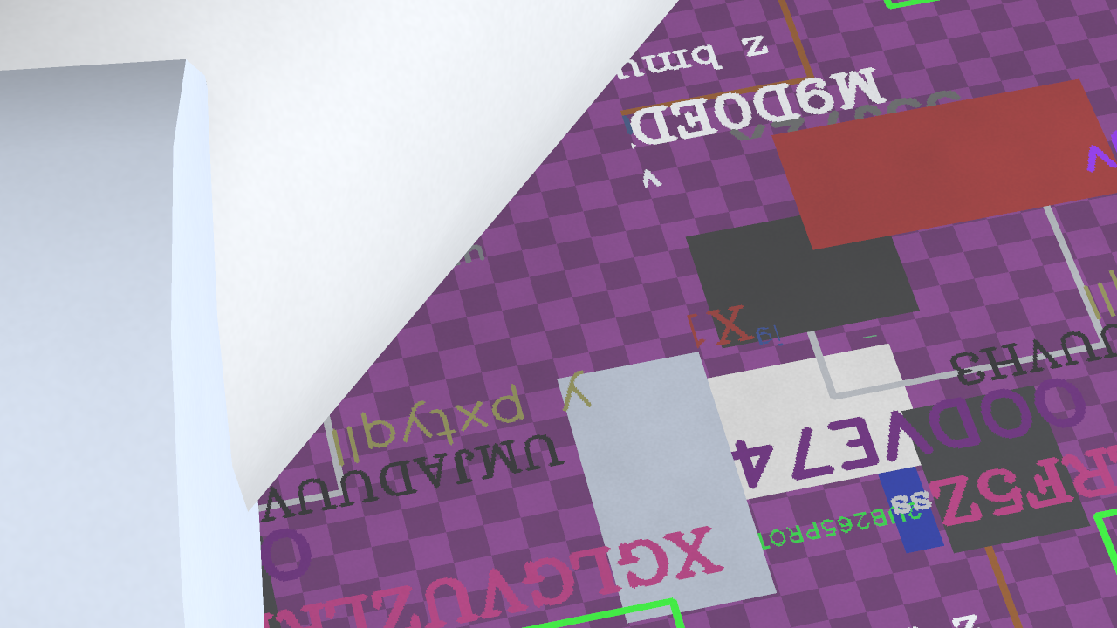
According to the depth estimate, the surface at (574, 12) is 35 cm from the camera.
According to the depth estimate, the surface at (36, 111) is 27 cm from the camera.
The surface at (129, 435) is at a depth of 25 cm.
